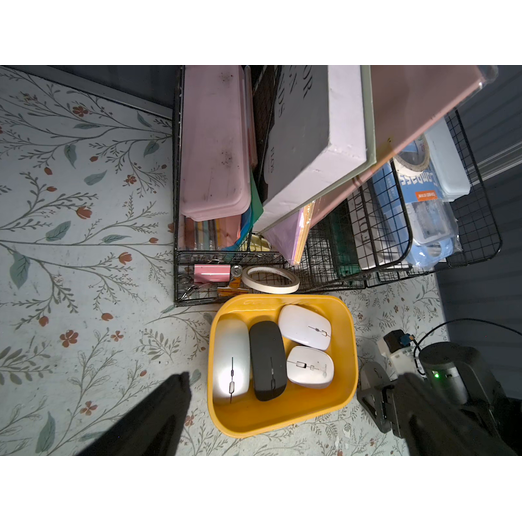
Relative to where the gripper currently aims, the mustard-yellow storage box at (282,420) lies zero inches left and nine inches down.
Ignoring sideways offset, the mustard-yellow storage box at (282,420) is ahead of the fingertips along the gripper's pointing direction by four inches.
